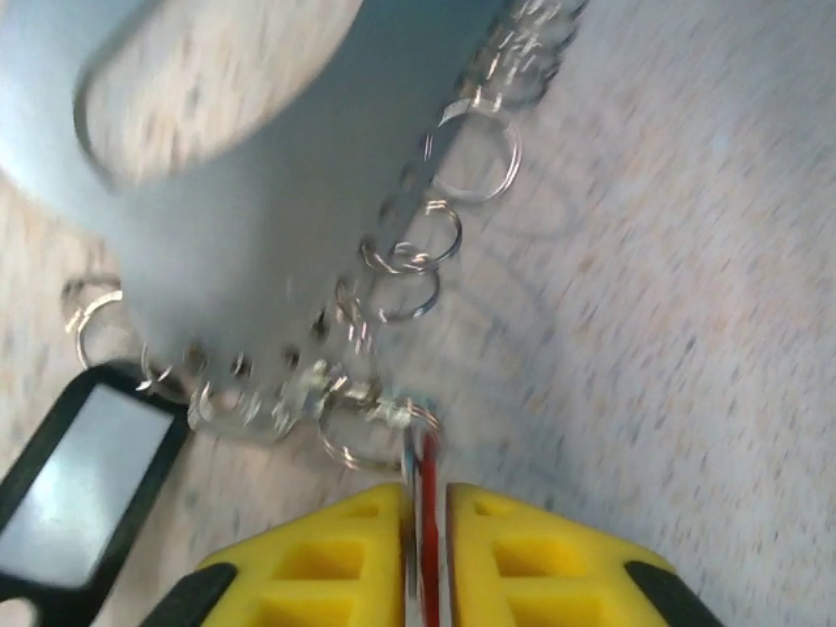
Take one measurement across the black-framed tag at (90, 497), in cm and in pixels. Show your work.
Physical span ≈ 2.3 cm
Edges: (16, 460), (143, 524)
Apparent span = √((143 − 16)² + (524 − 460)²) = 142 px
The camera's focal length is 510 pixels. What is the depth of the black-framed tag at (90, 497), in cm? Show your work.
Depth = focal length × physical span ÷ apparent span = 510 × 2.3 ÷ 142 = 8.3 cm
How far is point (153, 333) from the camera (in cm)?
9.8
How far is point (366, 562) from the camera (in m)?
0.07
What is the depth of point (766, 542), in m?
0.18
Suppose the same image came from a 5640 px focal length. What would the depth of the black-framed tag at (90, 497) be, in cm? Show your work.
Depth = focal length × physical span ÷ apparent span = 5640 × 2.3 ÷ 142 = 91.4 cm
